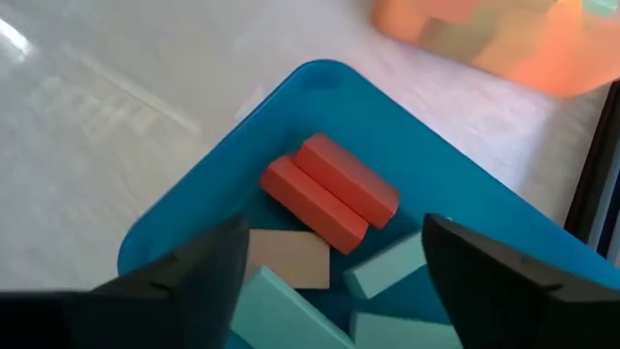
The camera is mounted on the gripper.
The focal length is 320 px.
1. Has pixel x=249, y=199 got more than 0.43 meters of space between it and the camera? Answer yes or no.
no
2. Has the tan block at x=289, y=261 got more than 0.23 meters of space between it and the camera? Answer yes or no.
no
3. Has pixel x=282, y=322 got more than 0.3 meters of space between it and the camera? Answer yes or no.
no
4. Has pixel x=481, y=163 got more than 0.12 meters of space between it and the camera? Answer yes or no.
yes
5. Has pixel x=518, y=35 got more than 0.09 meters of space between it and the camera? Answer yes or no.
yes
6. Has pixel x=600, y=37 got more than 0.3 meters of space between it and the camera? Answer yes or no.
no
